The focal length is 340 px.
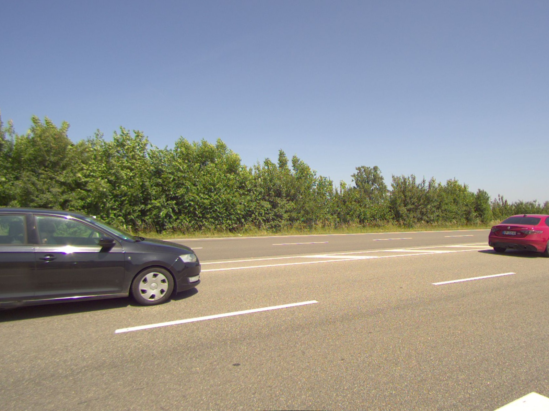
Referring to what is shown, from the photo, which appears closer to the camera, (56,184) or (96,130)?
(56,184)

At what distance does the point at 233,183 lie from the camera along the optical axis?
21.7 meters

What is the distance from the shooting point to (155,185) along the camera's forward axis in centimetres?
2027

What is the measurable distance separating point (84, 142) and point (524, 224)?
20.5 meters

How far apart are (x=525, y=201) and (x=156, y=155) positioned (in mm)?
44298

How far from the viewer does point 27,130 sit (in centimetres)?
1892

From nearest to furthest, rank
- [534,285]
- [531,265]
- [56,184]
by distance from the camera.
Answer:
[534,285] → [531,265] → [56,184]

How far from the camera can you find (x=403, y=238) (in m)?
16.6

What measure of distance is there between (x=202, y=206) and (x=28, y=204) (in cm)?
820

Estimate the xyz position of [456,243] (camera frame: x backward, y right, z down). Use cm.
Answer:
(-1431, 800, 161)

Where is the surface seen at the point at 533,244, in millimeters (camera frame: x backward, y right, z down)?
(-10808, 8715, 1251)

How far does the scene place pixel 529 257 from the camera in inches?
404

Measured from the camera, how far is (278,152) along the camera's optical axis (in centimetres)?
2678

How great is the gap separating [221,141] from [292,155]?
22.0 feet

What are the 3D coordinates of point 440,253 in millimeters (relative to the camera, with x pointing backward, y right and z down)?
(-11136, 5663, 1567)

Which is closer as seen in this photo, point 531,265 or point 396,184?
point 531,265

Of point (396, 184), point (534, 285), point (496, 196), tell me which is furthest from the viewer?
point (496, 196)

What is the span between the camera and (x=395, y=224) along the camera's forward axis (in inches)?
1059

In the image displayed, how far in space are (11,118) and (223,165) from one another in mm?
10715

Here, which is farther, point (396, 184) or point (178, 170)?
point (396, 184)

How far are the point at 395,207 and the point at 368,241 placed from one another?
1512 cm

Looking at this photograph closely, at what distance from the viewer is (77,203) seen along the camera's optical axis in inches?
734

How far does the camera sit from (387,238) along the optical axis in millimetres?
16460
